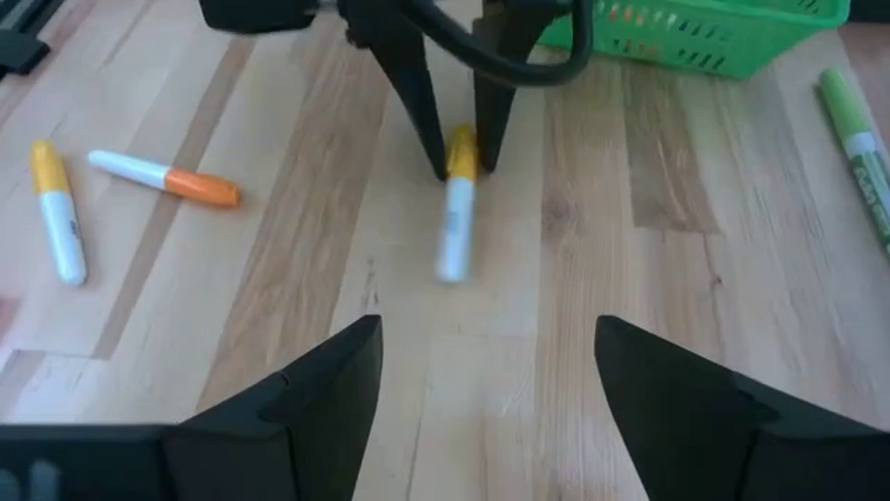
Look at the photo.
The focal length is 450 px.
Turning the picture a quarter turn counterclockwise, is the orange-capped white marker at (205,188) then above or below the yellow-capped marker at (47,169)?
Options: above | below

above

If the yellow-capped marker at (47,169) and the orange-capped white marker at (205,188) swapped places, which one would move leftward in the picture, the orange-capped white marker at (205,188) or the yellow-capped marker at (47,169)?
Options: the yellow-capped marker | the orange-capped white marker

the orange-capped white marker

